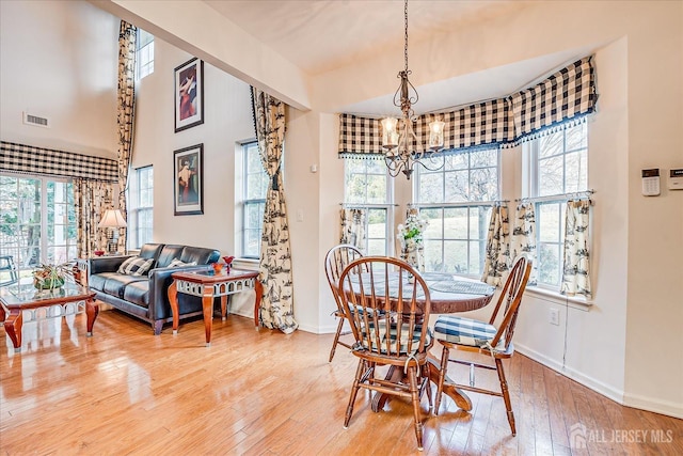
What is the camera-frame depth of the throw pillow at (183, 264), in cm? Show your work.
Edges: (167, 265), (196, 263)
Physical size across the line of sight ≈ 36.0 cm
Apparent size = sqrt((196 - 167)^2 + (265 - 263)^2) = 29 px
Focal length ≈ 310 px
Depth = focal length * physical size / apparent size = 310 * 36.0 / 29 = 384.8 cm
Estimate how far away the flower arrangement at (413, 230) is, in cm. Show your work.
Edges: (415, 208), (404, 252)
Physical size across the line of sight ≈ 33.0 cm
Apparent size = sqrt((415 - 404)^2 + (252 - 208)^2) = 45 px
Depth = focal length * physical size / apparent size = 310 * 33.0 / 45 = 227.3 cm
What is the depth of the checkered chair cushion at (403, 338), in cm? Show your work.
Edges: (362, 333), (432, 337)
Physical size across the line of sight ≈ 40.0 cm
Apparent size = sqrt((432 - 362)^2 + (337 - 333)^2) = 70 px
Depth = focal length * physical size / apparent size = 310 * 40.0 / 70 = 177.1 cm
